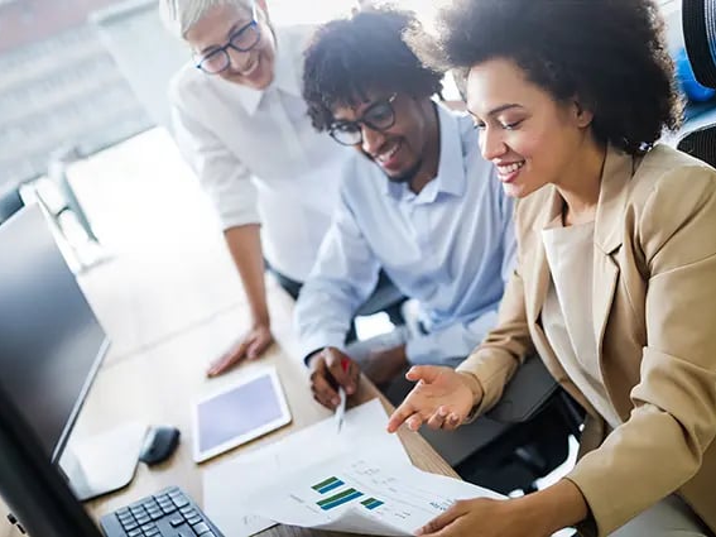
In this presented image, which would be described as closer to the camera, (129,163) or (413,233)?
(413,233)

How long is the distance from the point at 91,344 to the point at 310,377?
423 mm

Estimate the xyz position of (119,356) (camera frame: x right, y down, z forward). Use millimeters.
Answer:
(-609, 226, 1723)

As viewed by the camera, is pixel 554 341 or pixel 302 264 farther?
pixel 302 264

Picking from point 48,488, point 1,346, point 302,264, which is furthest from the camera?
point 302,264

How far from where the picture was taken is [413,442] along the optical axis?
1.04m

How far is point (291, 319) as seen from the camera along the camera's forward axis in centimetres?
162

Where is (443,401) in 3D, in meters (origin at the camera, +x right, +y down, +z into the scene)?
(0.13, 0.20, 1.04)

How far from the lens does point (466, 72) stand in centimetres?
91

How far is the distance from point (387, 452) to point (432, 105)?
68 centimetres

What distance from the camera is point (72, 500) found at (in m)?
0.65

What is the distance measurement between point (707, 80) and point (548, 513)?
0.63 metres

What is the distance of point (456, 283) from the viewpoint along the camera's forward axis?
147cm

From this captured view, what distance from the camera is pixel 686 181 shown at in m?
0.81

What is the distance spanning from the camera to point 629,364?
932 mm

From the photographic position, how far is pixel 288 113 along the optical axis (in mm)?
1596

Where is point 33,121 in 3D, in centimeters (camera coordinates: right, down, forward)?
(-132, -60, 275)

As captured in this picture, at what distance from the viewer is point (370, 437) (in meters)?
1.08

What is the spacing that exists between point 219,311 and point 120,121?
1.41m

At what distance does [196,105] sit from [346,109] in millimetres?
502

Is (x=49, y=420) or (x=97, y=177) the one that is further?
(x=97, y=177)

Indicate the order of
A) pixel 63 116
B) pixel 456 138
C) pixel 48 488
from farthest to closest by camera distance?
pixel 63 116 > pixel 456 138 > pixel 48 488

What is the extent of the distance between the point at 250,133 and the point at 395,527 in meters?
1.11
